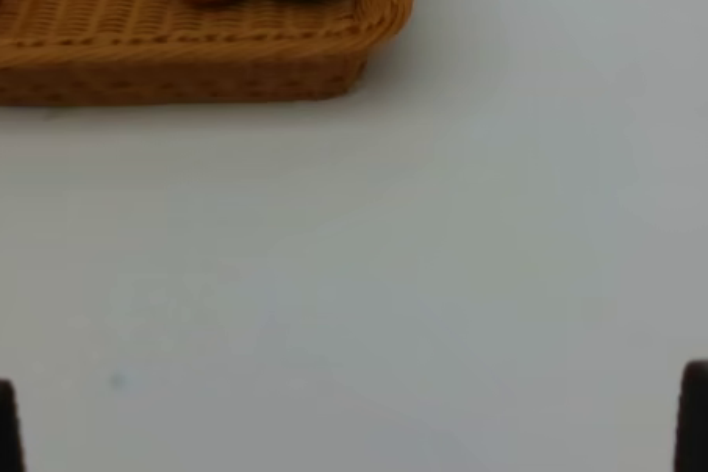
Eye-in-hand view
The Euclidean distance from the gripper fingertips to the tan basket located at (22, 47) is 387 millimeters.
